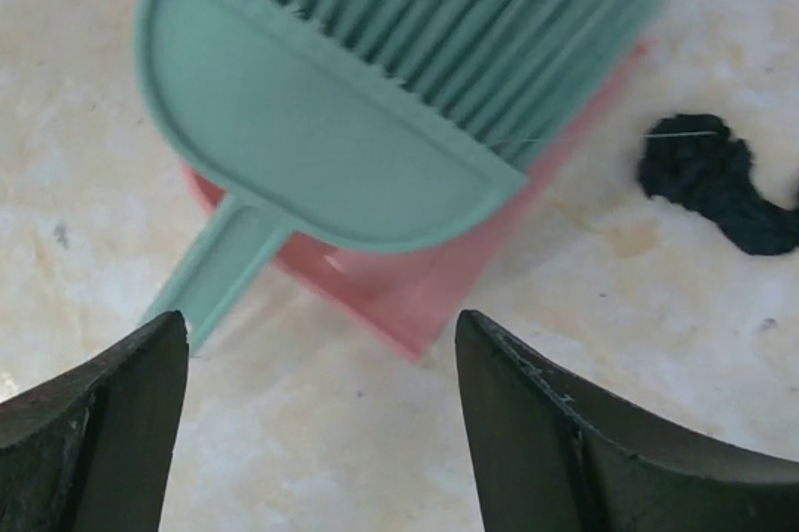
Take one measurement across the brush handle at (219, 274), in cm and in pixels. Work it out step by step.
True size ≈ 2.1 cm
Opposite edges: (186, 251), (243, 291)
Size in pixels = √((243 - 186)² + (291 - 251)²) = 70 px
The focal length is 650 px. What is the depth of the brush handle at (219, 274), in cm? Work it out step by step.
Depth = focal length · true size / size in pixels = 650 · 2.1 / 70 = 19.5 cm
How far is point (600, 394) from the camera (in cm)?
10.2
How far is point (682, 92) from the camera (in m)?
0.235
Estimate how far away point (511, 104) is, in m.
0.176
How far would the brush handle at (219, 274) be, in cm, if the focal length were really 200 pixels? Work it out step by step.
Depth = focal length · true size / size in pixels = 200 · 2.1 / 70 = 6.0 cm
